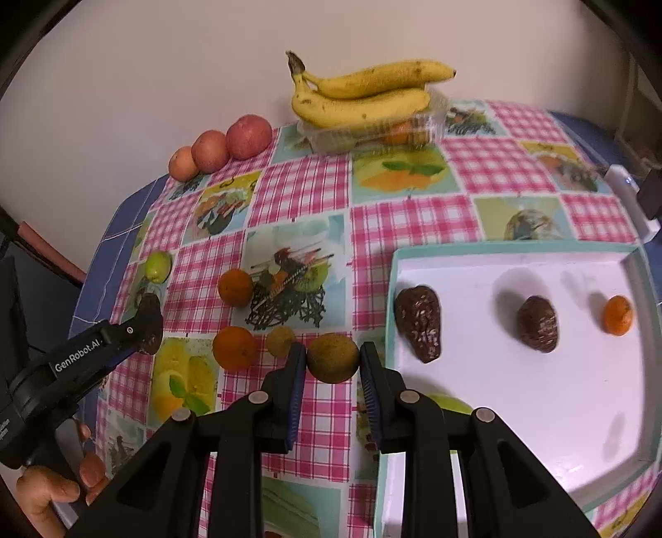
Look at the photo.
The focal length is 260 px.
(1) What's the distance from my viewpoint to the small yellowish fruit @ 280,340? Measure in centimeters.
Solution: 19.7 cm.
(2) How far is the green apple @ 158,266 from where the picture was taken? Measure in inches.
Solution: 11.2 in.
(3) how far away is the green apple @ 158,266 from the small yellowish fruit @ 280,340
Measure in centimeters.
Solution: 22.0 cm.
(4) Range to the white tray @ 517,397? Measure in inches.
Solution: 5.4 in.
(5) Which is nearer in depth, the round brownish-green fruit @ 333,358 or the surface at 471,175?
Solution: The round brownish-green fruit @ 333,358.
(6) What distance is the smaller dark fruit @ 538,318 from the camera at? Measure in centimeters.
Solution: 13.5 cm.
